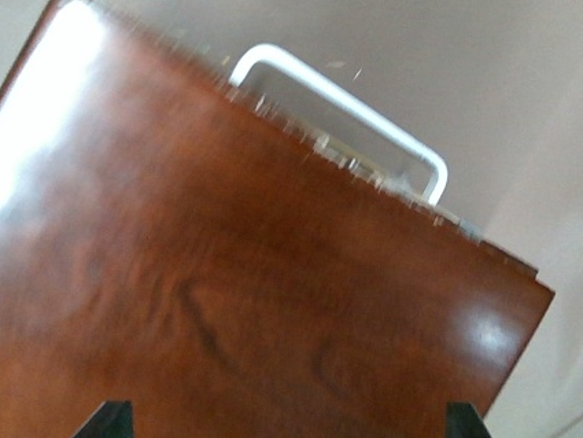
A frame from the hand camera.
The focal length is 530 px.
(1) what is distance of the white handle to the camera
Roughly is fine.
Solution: approx. 363 mm
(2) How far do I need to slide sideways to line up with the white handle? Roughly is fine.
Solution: 32 mm left
